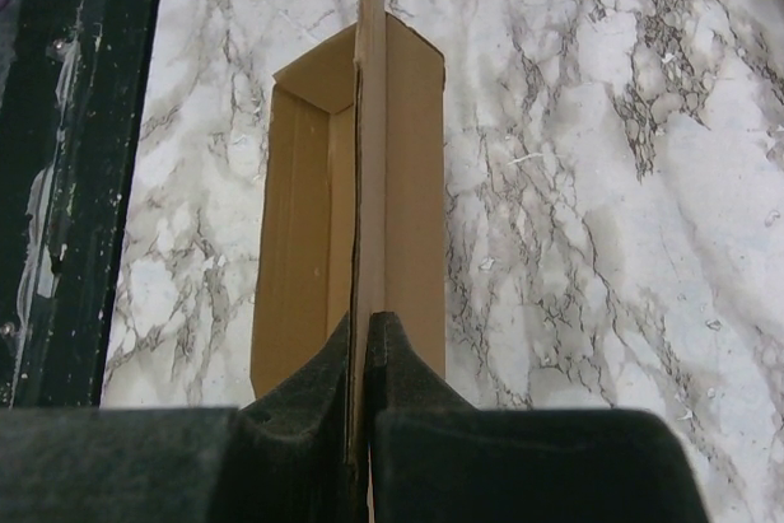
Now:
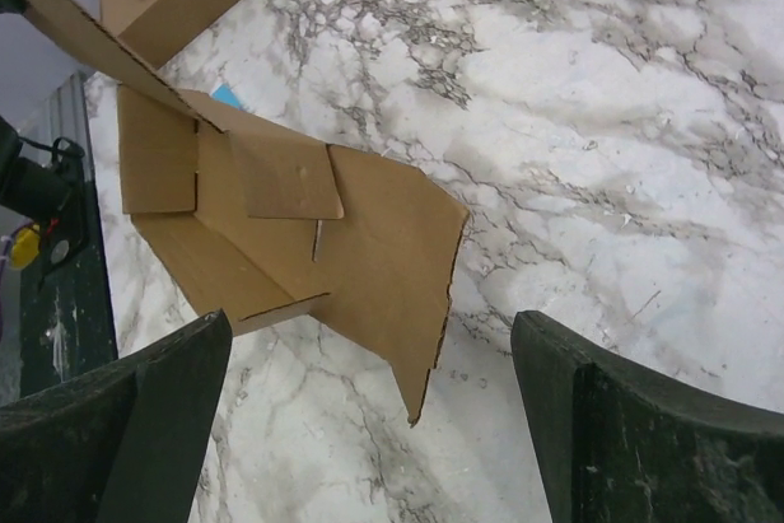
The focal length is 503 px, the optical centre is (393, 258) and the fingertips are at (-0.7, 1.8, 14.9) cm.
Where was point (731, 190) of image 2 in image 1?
[780, 460]
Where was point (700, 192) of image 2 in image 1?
[757, 443]
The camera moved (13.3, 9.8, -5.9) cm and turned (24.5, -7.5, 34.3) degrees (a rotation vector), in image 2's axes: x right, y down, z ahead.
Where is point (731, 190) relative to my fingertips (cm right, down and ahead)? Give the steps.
Match in image 1: (780, 460)
Lens distortion: small
With the camera's turn undone = (780, 460) rotated by (-24.5, 7.5, -34.3) degrees = (1132, 402)
Disparity in x = 1132 - 731 = 401 px
Pixels from centre = 1132 - 393 = 739 px
Depth = (focal length * move right - pixels from centre * move ahead) / disparity = (503 * 13.3 - 739 * (-5.9)) / 401 = (6689.9 - (-4360.1)) / 401 = 11050 / 401 = 27.6 cm
Right of the camera ≈ 18.8 cm
Down from the camera ≈ -3.8 cm
Offset = (right, down, depth) - fingertips = (18.8, -3.8, 27.6) - (-0.7, 1.8, 14.9) = (19.5, -5.6, 12.7) cm
Between the fingers? no
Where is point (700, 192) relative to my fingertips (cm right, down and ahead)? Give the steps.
Match in image 1: (757, 443)
Lens distortion: small
With the camera's turn undone = (757, 443) rotated by (-24.5, 7.5, -34.3) degrees = (1081, 399)
Disparity in x = 1081 - 700 = 381 px
Pixels from centre = 1081 - 393 = 688 px
Depth = (focal length * move right - pixels from centre * move ahead) / disparity = (503 * 13.3 - 688 * (-5.9)) / 381 = (6689.9 - (-4059.2)) / 381 = 10749.1 / 381 = 28.2 cm
Right of the camera ≈ 17.4 cm
Down from the camera ≈ -3.7 cm
Offset = (right, down, depth) - fingertips = (17.4, -3.7, 28.2) - (-0.7, 1.8, 14.9) = (18.1, -5.5, 13.3) cm
Between the fingers? no
